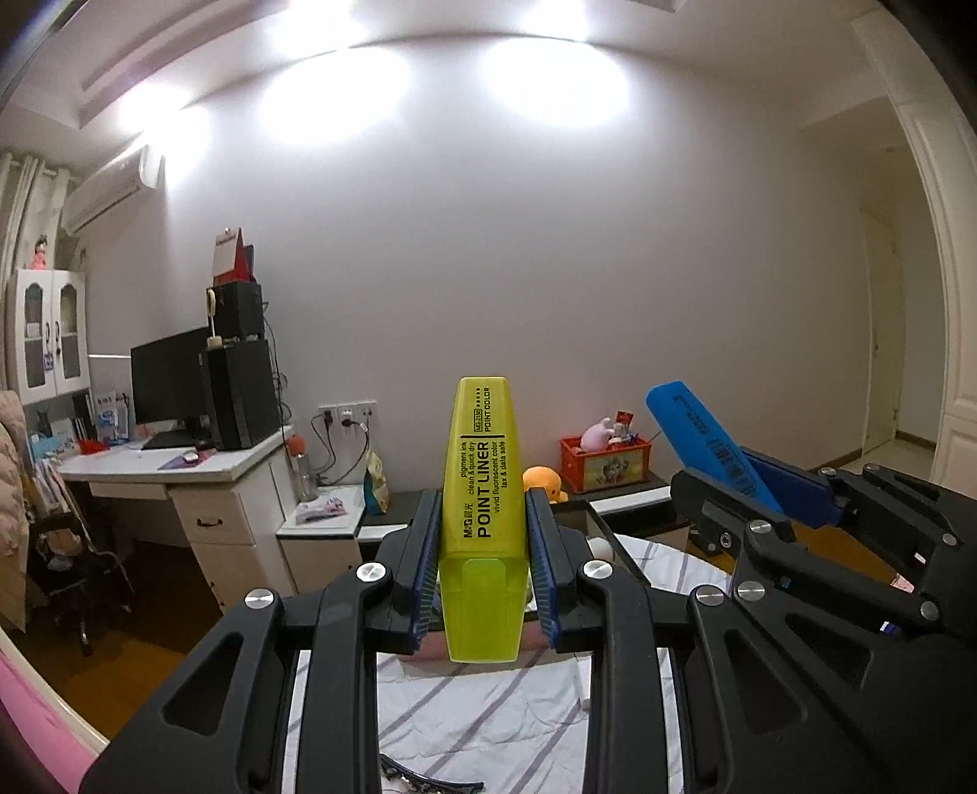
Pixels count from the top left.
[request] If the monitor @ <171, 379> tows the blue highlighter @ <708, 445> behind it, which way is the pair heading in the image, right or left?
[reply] Left.
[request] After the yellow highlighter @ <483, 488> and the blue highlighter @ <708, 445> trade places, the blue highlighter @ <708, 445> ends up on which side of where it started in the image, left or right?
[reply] Left.
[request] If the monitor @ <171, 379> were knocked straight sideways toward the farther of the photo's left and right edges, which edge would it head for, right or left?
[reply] Right.
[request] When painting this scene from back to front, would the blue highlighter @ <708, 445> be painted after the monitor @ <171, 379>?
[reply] Yes.
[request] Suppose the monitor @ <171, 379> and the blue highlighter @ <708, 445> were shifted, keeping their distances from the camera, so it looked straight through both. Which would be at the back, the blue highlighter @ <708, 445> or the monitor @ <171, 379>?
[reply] The monitor.
